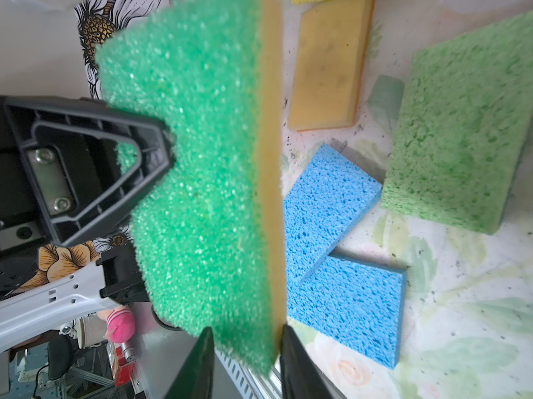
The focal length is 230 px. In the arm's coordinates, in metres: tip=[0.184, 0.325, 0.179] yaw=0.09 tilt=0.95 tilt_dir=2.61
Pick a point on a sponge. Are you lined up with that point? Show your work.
Sponge: at (476, 79)
Going straight down, the gripper lands at: (243, 338)
Offset right in the image ≈ 0.065 m
Offset up in the image ≈ 0.127 m
Image right, in the arm's axes = (cos(yaw), sin(yaw)) = (cos(0.09), sin(0.09)) = (0.996, 0.090)
Image up, in the arm's axes = (-sin(yaw), cos(yaw)) = (-0.090, 0.996)
Move = offset right × image right + offset up × image up = 0.065 × (0.996, 0.090) + 0.127 × (-0.090, 0.996) = (0.053, 0.132) m
Goal = tip + move = (0.184, 0.325) + (0.053, 0.132) = (0.237, 0.457) m
Length of the move = √(0.053² + 0.132²) = 0.142 m
Lined up (within 0.02 m)? 0.142 ≥ 0.02, so no
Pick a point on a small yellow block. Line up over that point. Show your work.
Small yellow block: at (334, 25)
Going straight down, the gripper lands at: (243, 338)
Offset right in the image ≈ -0.029 m (as if seen from straight overhead; perspective puts the point's pixel right of the landing spot)
Offset up in the image ≈ 0.219 m
Image right, in the arm's axes = (cos(yaw), sin(yaw)) = (cos(0.09), sin(0.09)) = (0.996, 0.090)
Image up, in the arm's axes = (-sin(yaw), cos(yaw)) = (-0.090, 0.996)
Move = offset right × image right + offset up × image up = -0.029 × (0.996, 0.090) + 0.219 × (-0.090, 0.996) = (-0.049, 0.216) m
Goal = tip + move = (0.184, 0.325) + (-0.049, 0.216) = (0.135, 0.541) m
Length of the move = √((-0.049)² + 0.216²) = 0.221 m
Lined up to begin with (within 0.02 m)? 0.221 ≥ 0.02, so no
